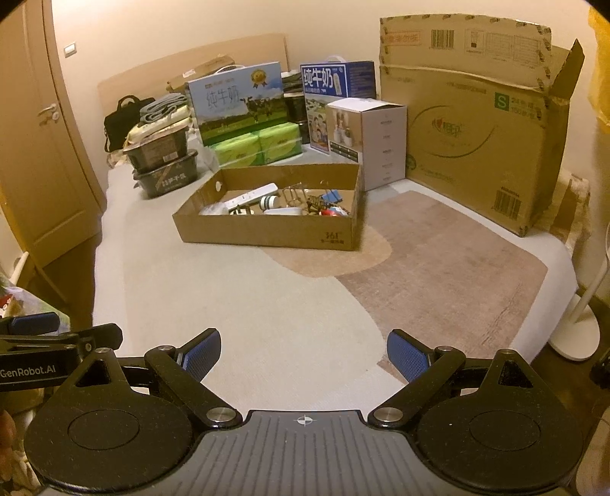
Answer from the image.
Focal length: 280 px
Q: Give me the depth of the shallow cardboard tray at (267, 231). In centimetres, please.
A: 47.2
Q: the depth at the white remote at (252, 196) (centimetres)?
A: 60.7
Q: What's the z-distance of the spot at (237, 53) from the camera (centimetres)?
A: 150.1
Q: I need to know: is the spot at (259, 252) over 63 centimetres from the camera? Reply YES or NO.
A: NO.
